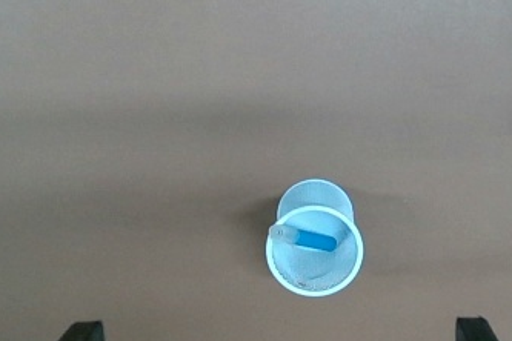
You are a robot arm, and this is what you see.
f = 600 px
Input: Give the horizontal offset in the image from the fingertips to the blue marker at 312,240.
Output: right 0.7 cm
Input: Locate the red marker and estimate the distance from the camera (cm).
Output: The camera can't see the red marker from here.
